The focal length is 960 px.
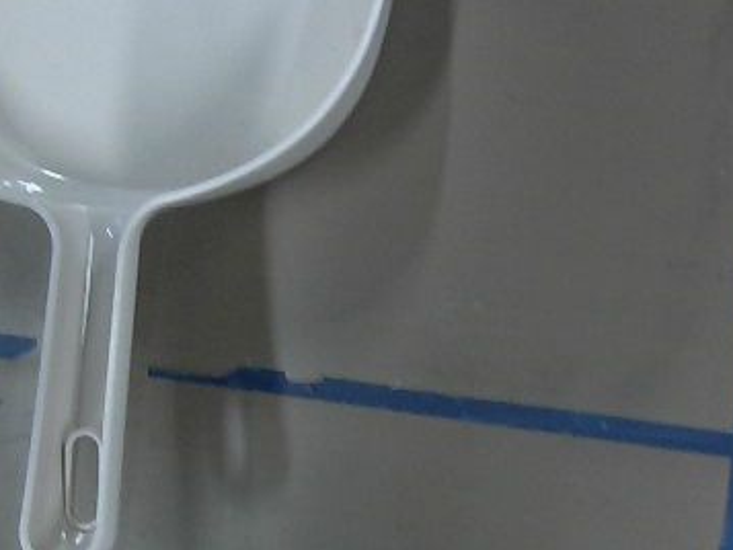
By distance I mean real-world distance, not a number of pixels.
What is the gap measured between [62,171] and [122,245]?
0.060 m

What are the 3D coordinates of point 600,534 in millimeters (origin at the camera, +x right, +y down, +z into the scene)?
(85, 94, 340)

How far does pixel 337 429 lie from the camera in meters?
0.356

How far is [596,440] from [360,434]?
0.286 feet

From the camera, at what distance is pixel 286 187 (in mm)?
373

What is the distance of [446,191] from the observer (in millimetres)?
367

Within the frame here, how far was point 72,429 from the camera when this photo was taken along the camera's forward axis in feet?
1.137

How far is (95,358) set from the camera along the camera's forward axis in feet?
1.126

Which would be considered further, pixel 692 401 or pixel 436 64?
pixel 436 64

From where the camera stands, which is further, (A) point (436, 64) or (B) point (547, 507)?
(A) point (436, 64)

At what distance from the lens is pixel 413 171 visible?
36.9 centimetres

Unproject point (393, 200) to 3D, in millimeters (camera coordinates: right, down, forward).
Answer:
(10, -29, 368)

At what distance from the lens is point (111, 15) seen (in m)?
0.392

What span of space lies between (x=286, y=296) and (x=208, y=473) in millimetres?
73

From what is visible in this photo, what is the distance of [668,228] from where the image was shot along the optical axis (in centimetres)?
35.6

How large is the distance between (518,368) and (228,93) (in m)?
0.155

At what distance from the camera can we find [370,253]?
0.366 metres

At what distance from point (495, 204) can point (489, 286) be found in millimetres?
32

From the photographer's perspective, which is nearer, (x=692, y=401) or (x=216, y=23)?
(x=692, y=401)

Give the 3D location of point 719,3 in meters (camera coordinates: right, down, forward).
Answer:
(0.136, -0.104, 0.368)

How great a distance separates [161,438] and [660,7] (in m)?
0.253
